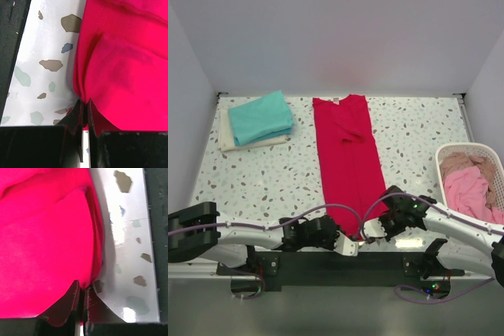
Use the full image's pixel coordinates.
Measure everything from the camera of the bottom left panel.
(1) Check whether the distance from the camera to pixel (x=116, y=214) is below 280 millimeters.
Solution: yes
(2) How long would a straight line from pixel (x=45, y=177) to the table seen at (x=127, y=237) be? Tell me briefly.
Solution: Somewhere around 91 millimeters.
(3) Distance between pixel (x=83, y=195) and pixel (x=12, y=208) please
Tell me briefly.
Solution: Approximately 85 millimeters.
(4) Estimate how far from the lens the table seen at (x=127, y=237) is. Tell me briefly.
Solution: Depth: 136 millimeters.
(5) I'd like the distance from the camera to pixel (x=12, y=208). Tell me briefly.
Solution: Pixel (x=12, y=208) sits about 179 millimeters away.
